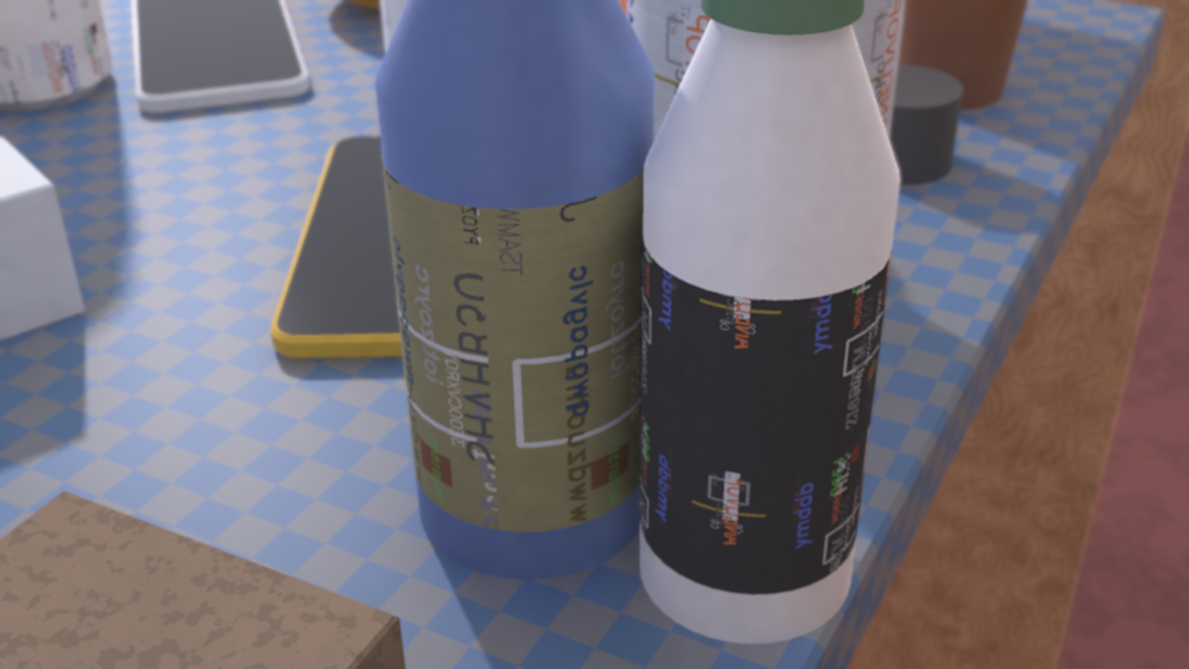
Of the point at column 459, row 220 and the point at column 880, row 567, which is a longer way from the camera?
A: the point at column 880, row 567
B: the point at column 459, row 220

A

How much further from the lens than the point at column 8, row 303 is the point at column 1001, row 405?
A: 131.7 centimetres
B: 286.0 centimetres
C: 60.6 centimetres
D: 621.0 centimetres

C

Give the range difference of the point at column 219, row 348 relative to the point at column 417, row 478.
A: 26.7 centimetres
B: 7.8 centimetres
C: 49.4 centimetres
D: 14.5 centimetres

B

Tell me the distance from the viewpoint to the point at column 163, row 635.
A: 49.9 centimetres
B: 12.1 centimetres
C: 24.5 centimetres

C

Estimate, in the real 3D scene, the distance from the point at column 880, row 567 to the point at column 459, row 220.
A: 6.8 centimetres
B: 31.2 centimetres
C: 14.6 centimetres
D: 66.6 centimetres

C

